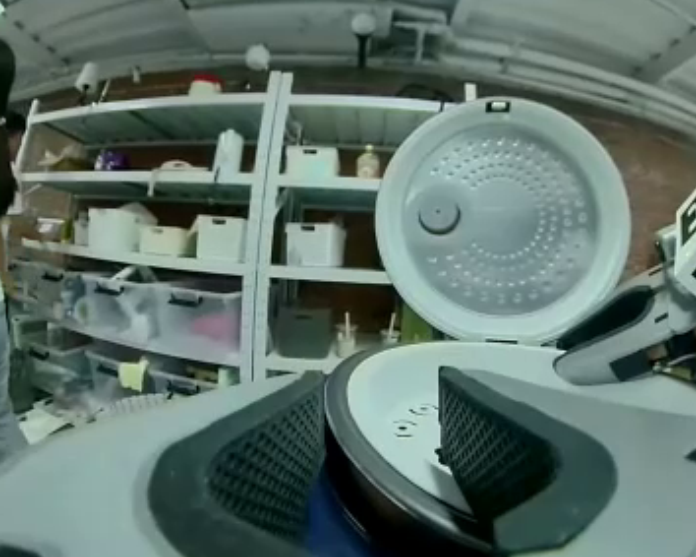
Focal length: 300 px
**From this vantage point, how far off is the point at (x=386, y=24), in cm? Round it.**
140

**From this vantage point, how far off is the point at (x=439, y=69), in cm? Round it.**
173

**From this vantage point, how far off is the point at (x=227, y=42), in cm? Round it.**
163

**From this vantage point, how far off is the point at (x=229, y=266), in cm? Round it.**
133

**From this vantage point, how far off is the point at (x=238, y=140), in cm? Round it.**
142

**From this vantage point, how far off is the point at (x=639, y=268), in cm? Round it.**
189

